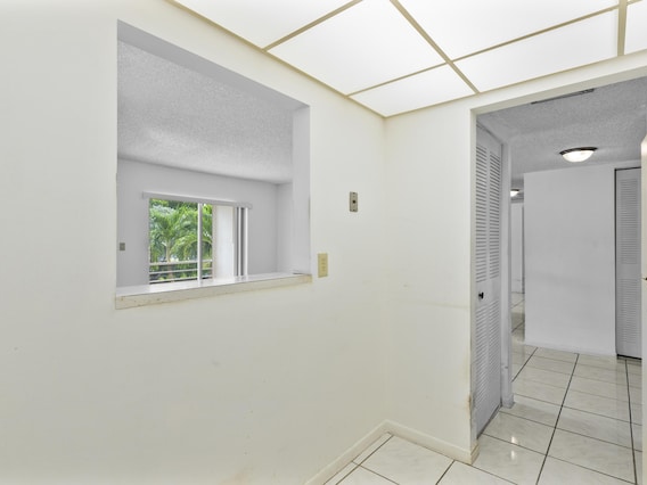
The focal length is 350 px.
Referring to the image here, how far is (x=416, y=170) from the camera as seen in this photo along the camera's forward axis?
229 centimetres

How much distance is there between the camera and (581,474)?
1960mm

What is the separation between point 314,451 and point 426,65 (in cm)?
207

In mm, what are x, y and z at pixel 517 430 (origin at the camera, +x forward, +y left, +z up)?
(2434, -1358, -1317)

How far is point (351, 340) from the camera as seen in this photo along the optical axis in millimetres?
2151

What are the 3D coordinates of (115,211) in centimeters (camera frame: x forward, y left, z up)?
(117, 69, 10)

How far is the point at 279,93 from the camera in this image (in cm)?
172

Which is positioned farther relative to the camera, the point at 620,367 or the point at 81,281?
the point at 620,367

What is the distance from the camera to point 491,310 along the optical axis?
8.62 feet

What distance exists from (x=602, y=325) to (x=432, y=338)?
3021mm

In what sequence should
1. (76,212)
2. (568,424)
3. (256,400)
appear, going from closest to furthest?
(76,212) < (256,400) < (568,424)

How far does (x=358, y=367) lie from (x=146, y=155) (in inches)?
150

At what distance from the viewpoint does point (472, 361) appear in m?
2.11

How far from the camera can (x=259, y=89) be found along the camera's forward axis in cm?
165

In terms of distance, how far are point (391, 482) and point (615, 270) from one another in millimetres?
3707

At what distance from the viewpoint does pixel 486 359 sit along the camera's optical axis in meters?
2.52

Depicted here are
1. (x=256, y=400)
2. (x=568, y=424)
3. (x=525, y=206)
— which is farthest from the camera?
(x=525, y=206)

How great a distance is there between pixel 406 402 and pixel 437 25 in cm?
215

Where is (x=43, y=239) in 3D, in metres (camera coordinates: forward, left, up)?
(1.01, 0.80, 0.01)

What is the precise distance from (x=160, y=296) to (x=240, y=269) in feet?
18.5

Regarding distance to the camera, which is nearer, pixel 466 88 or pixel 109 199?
pixel 109 199

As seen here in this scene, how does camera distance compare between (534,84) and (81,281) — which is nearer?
(81,281)

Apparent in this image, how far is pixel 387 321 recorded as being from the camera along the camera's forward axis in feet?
7.97
